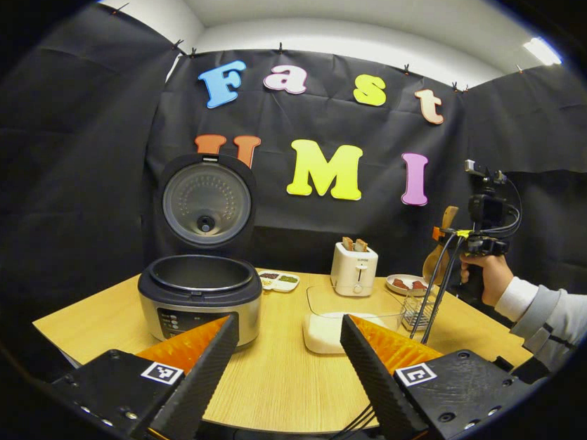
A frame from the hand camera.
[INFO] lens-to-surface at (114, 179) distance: 0.742 m.
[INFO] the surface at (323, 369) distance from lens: 0.324 m.
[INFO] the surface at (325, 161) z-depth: 1.016 m.
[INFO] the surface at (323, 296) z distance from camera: 0.689 m.
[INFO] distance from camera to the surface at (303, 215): 1.013 m.
